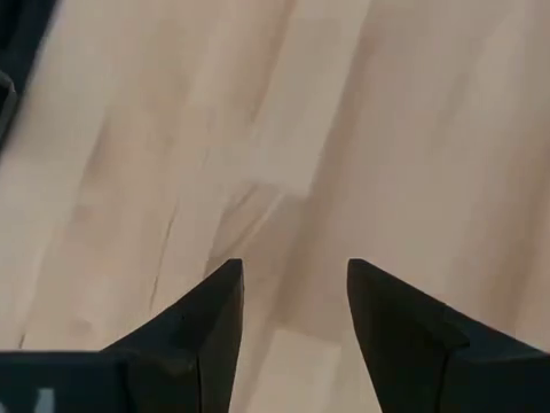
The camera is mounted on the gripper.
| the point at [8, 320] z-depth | 0.236 metres |
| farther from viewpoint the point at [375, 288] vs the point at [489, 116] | the point at [489, 116] |
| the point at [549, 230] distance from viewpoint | 0.243 metres |
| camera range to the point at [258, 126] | 0.250 metres |
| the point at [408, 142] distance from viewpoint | 0.249 metres |
